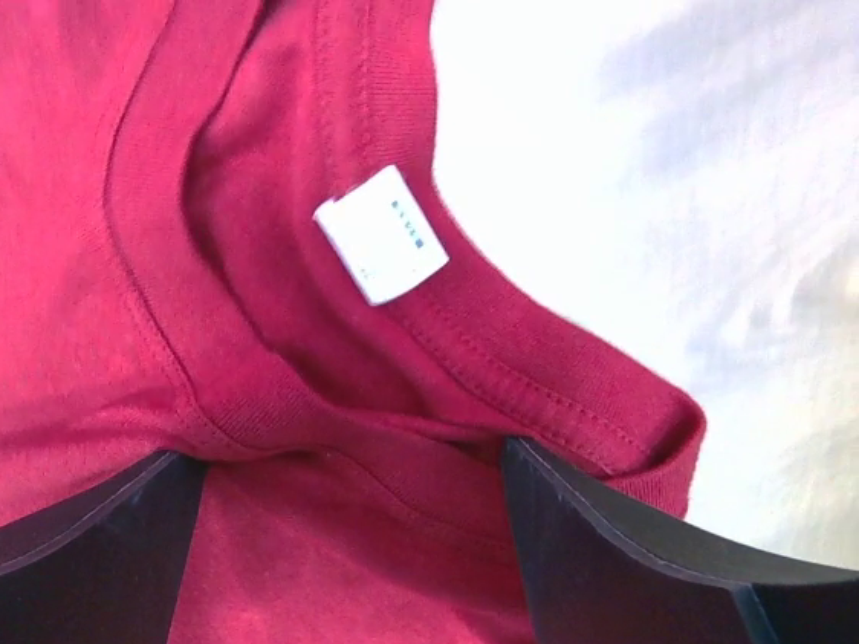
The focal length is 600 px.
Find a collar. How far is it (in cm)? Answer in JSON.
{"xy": [265, 404], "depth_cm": 13.5}
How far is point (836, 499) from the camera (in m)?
0.159
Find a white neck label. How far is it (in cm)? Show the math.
Location: (384, 233)
Edges: (354, 190), (412, 289)
Size in the image = √((412 − 354)² + (289 − 190)²) = 115 px
Actual size ≈ 2.4 cm
Depth = focal length × actual size ÷ size in the image = 600 × 2.4 ÷ 115 = 12.5 cm
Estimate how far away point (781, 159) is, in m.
0.141
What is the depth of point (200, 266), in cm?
13.4
